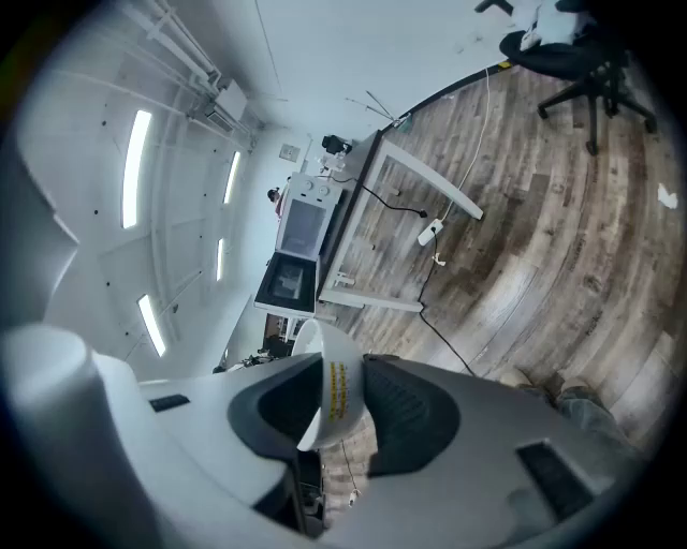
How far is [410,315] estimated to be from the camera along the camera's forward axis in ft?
3.763

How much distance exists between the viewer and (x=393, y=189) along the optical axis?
1.666m

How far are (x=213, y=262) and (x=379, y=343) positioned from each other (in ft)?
16.636

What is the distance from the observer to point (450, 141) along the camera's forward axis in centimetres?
102.6

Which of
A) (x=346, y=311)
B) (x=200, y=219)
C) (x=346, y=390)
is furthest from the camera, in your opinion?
(x=200, y=219)

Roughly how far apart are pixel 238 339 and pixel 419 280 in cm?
521.8

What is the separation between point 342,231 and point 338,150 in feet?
13.773

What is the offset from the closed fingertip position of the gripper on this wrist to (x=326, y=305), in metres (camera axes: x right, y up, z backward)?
(-0.377, -0.600, -3.125)

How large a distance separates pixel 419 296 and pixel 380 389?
1164mm

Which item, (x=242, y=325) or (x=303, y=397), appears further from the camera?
(x=242, y=325)

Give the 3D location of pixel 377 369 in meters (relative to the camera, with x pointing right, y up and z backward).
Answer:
(0.018, -0.055, -0.084)

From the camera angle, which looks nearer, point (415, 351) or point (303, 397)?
point (303, 397)

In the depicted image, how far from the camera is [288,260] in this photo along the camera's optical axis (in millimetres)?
813

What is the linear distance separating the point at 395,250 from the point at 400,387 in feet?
5.091

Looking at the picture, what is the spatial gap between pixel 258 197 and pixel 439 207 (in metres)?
4.815

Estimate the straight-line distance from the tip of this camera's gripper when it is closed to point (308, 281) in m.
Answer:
0.671

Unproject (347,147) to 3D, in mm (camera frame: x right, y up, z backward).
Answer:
(37, 3229, -3553)

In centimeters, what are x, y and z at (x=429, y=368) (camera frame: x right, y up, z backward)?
(4.4, -5.0, -7.2)

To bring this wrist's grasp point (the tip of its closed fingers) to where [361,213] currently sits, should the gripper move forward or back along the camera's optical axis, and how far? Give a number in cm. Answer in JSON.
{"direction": "forward", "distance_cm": 52.9}

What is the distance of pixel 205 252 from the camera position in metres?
3.575

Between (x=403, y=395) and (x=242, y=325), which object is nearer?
(x=403, y=395)

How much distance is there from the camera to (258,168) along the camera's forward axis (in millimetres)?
3844

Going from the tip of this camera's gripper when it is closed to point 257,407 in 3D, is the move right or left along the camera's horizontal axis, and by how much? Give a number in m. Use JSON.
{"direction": "left", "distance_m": 0.025}

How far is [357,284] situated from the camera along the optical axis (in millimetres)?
2125

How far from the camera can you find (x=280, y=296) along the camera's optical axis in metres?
0.627

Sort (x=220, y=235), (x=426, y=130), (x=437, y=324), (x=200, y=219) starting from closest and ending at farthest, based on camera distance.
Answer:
(x=437, y=324) → (x=426, y=130) → (x=200, y=219) → (x=220, y=235)

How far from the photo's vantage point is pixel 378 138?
485 millimetres
